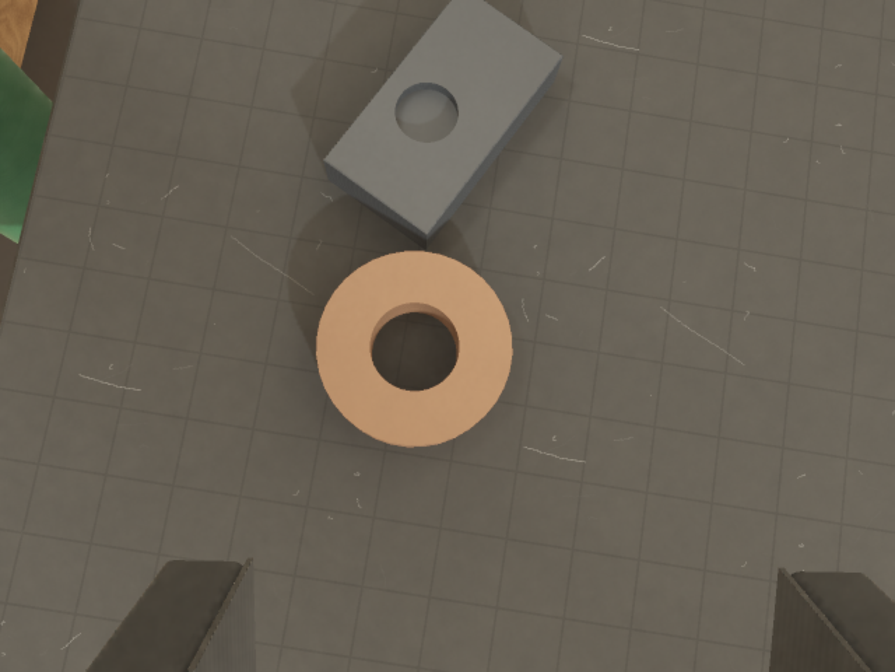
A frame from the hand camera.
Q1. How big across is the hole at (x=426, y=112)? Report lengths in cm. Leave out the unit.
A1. 2.3

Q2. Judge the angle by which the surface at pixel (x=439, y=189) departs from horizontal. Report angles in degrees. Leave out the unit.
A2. 0

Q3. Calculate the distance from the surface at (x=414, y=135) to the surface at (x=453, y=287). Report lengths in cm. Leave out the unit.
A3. 6.0

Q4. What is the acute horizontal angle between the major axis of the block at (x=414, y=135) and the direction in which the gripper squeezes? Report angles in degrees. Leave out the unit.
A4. 55

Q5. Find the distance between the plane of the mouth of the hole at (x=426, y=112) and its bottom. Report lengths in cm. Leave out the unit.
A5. 0.6

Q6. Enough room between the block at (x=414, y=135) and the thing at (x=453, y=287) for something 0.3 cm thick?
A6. yes

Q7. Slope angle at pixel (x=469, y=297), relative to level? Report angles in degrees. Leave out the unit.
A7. 0

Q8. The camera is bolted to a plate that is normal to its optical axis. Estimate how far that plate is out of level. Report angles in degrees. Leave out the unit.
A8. 9

